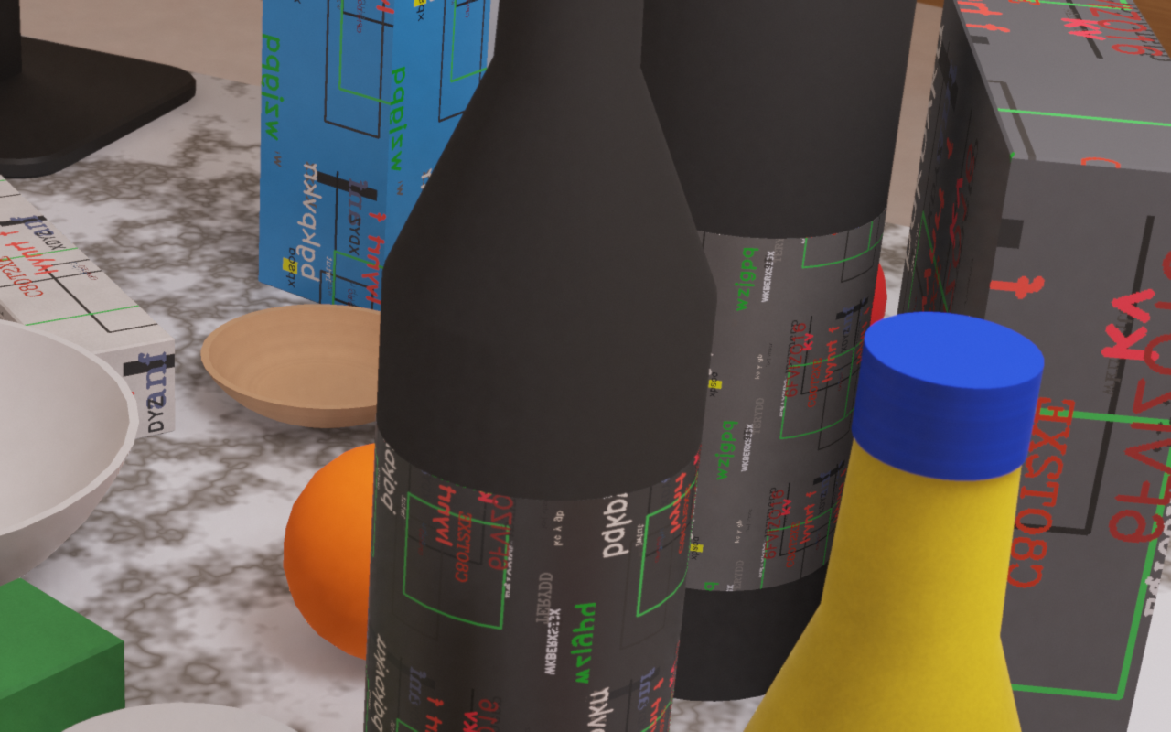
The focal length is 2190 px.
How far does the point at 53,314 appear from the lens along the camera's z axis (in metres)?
0.806

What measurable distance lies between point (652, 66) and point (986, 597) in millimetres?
266

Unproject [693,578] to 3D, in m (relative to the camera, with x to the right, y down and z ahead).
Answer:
(0.033, 0.064, 0.659)

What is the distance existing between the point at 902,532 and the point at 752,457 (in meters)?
0.276

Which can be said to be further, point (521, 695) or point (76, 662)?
point (76, 662)

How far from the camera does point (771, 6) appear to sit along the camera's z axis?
58.4 centimetres

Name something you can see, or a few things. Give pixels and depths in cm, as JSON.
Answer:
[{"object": "bowl", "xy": [300, 363], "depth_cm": 86.3}]

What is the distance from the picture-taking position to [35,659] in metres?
0.590

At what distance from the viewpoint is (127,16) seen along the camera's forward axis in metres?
3.415

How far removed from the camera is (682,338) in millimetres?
474

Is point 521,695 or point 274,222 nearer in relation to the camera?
point 521,695

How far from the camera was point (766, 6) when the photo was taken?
0.584 meters

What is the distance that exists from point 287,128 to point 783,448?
340 mm

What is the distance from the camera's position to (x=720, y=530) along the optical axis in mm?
652

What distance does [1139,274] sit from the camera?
0.559 m

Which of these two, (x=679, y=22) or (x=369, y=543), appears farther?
(x=369, y=543)

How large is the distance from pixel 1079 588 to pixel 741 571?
4.21 inches

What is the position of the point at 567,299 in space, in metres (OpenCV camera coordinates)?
(-0.004, -0.014, 0.460)
